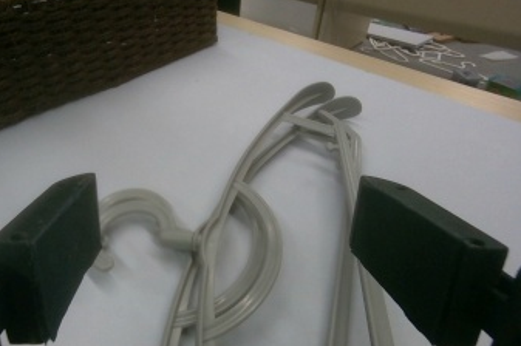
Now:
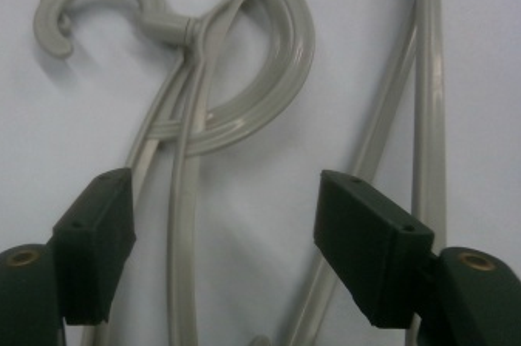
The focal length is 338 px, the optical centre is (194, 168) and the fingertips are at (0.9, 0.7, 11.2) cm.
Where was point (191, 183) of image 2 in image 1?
out of view
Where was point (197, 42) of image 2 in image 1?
[200, 247]
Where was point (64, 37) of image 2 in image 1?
[106, 253]
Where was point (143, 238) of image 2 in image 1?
out of view
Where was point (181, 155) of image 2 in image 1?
[200, 340]
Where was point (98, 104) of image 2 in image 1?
[133, 302]
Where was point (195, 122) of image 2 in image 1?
[207, 310]
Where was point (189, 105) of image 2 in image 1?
[201, 296]
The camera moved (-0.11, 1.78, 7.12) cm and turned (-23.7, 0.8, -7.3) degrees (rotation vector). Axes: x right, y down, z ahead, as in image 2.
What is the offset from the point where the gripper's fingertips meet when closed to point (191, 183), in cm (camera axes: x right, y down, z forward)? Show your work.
Match in image 1: out of view, so can't triangulate
Depth by eye ≈ 14.2 cm
Right of the camera = (x − centre x) × depth / focal length = (191 − 194) × 14.2 / 338 = -0.1 cm
Down from the camera = (y − centre y) × depth / focal length = (183 − 168) × 14.2 / 338 = 0.6 cm
Offset = (right, down, depth) − fingertips = (-0.1, 0.6, 14.2) − (0.9, 0.7, 11.2) = (-1.0, -0.1, 3.0) cm
Between the fingers? no
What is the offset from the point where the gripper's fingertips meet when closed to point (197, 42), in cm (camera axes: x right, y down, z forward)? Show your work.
Match in image 1: (200, 247)
Lens distortion: small
Without the rotation = (200, 247) rotated by (23.7, -0.8, 7.3) degrees = (194, 105)
Parallax in y = 105 − 42 = 63 px
Pixels from centre = 105 − 168 = -63 px
Depth = (focal length × move down − pixels from centre × move ahead) / parallax = (338 × 1.78 − (-63) × 7.12) / 63 = (601.64 − (-448.56)) / 63 = 1050.2 / 63 = 16.7 cm
Right of the camera = (x − centre x) × depth / focal length = (197 − 194) × 16.7 / 338 = 0.1 cm
Down from the camera = (y − centre y) × depth / focal length = (42 − 168) × 16.7 / 338 = -6.2 cm
Offset = (right, down, depth) − fingertips = (0.1, -6.2, 16.7) − (0.9, 0.7, 11.2) = (-0.8, -6.9, 5.5) cm
Between the fingers? no
